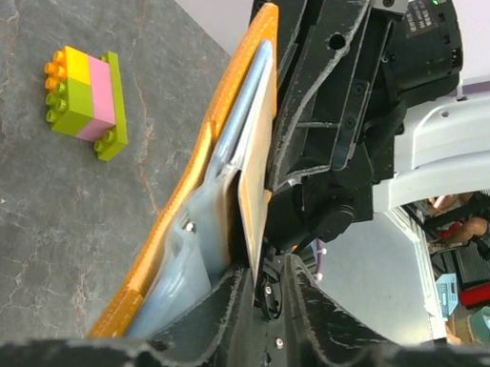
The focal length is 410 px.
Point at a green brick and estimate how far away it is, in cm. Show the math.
Position in the image: (71, 113)
Endpoints: (69, 78), (69, 134)
Size in pixels = 134 − 78 = 56 px
Physical size ≈ 4.3 cm
Distance from the camera = focal length × physical size / size in pixels = 410 × 4.3 / 56 = 31.5 cm
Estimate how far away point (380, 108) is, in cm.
31.4
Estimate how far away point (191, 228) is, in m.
0.113
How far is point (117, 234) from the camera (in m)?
0.333
